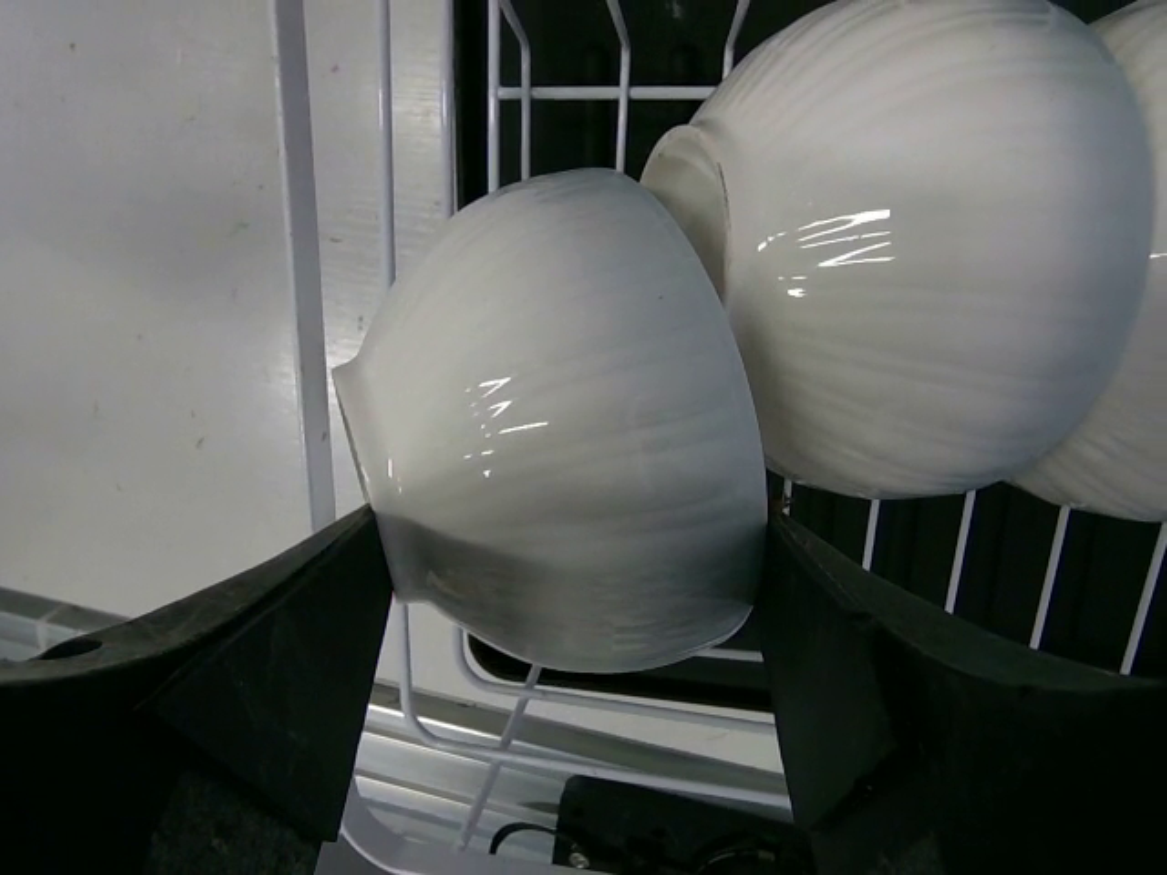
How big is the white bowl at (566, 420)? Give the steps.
Actual size ≈ 9.8 cm
Edge pixels: (447, 223), (663, 663)
Size in the image = √((663 − 447)² + (663 − 223)²) = 490 px
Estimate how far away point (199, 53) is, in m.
0.30
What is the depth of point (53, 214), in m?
0.33
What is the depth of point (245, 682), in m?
0.09
